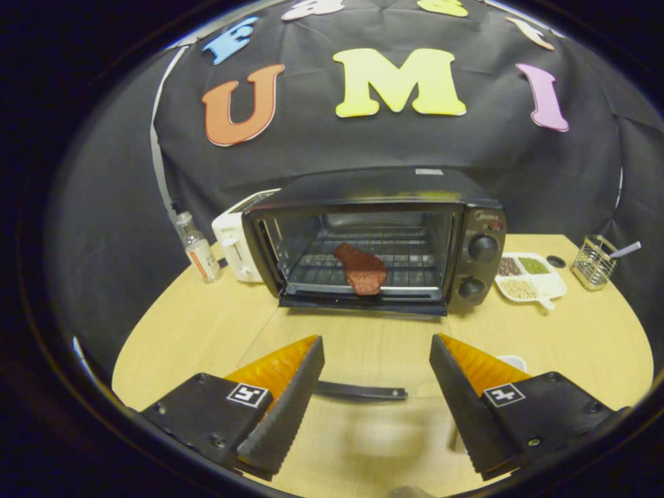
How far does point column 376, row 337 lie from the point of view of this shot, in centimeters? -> I'd say 29.4 cm.
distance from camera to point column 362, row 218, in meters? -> Roughly 0.510 m from the viewpoint.
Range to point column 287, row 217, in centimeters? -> Looks like 28.6 cm.
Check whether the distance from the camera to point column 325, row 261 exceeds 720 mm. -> No.
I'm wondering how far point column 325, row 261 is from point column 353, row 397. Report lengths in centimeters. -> I get 27.4 cm.
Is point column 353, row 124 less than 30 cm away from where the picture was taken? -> No.
